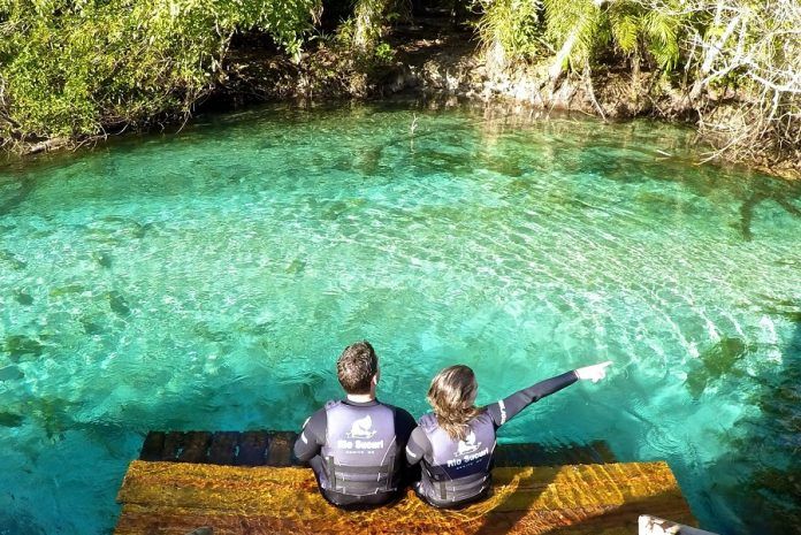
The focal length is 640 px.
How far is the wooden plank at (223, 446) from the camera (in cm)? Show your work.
Edge pixels: (223, 431), (223, 464)
Actual span ≈ 27.7 cm
Span in pixels = 464 - 431 = 33 px
Distance = focal length · actual span / span in pixels = 640 · 27.7 / 33 = 537.2 cm
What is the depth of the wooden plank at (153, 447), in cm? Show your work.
Edge pixels: (152, 431), (152, 460)
Actual span ≈ 24.7 cm
Span in pixels = 460 - 431 = 29 px
Distance = focal length · actual span / span in pixels = 640 · 24.7 / 29 = 545.1 cm
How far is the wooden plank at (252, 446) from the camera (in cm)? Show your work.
Edge pixels: (252, 431), (252, 466)
Actual span ≈ 28.8 cm
Span in pixels = 466 - 431 = 35 px
Distance = focal length · actual span / span in pixels = 640 · 28.8 / 35 = 526.6 cm
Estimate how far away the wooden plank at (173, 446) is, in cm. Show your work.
Edge pixels: (175, 431), (171, 461)
Actual span ≈ 25.0 cm
Span in pixels = √((175 - 171)² + (461 - 431)²) = 30 px
Distance = focal length · actual span / span in pixels = 640 · 25.0 / 30 = 533.3 cm
